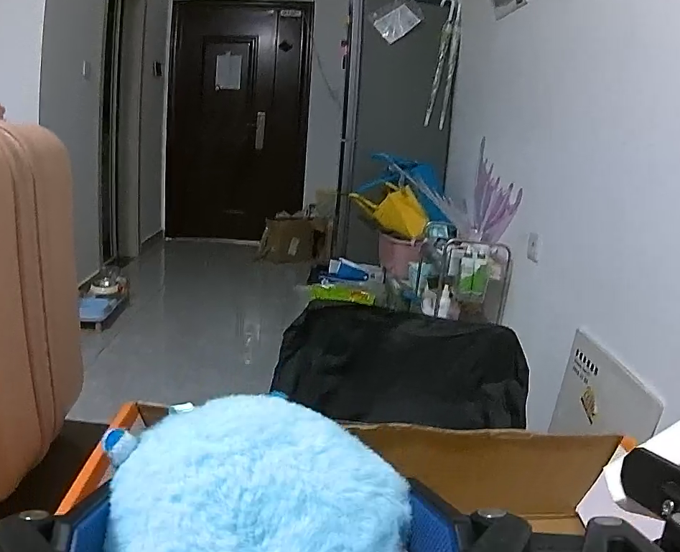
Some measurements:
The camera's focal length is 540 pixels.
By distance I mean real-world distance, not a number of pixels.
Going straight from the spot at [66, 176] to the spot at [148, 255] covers 3.77 m.
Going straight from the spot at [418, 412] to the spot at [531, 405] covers 0.70 m.
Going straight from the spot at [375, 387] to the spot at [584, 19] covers 1.19 m.
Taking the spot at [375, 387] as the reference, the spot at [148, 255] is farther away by 2.83 m.
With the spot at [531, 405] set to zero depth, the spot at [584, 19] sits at -0.24 m.
